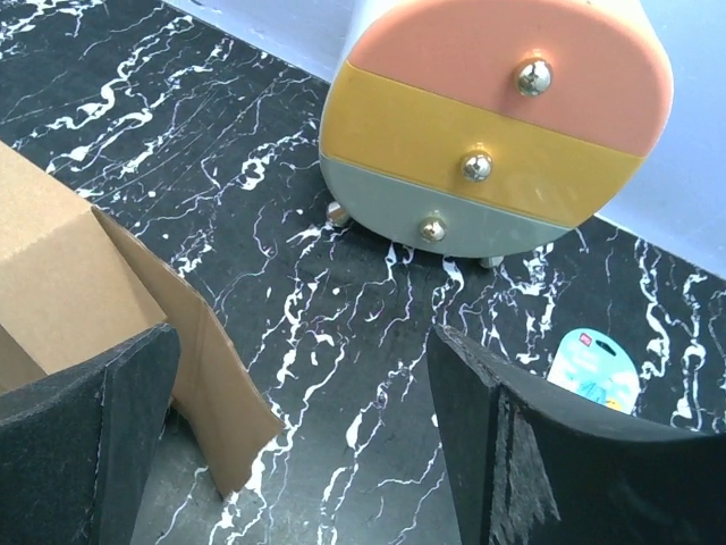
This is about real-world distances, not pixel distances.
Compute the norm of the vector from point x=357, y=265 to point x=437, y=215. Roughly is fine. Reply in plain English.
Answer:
The estimated distance from point x=437, y=215 to point x=357, y=265 is 9 centimetres.
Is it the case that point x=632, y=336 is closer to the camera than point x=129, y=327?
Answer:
Nope
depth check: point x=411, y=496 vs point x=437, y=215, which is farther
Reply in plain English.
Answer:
Given point x=411, y=496 and point x=437, y=215, the farther one from the lens is point x=437, y=215.
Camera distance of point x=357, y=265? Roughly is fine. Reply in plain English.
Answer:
The distance between the camera and point x=357, y=265 comes out to 46 centimetres.
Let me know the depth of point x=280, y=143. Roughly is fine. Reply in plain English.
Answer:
Point x=280, y=143 sits 51 centimetres from the camera.
